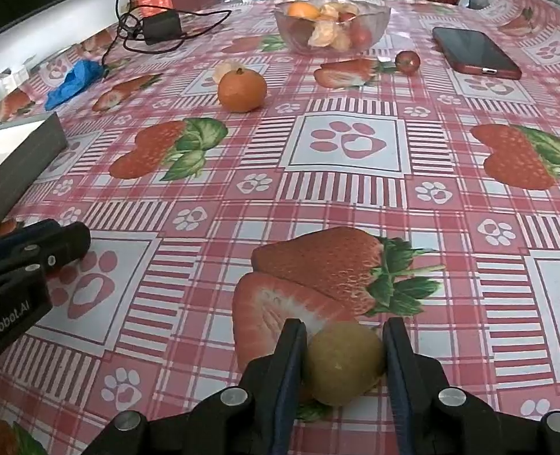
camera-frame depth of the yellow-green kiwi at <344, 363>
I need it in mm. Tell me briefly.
Looks like 97 mm.
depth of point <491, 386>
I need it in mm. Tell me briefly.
Looks like 100 mm.
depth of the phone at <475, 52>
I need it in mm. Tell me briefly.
Looks like 312 mm.
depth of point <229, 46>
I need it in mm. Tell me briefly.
Looks like 416 mm.
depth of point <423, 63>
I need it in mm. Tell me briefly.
Looks like 311 mm.
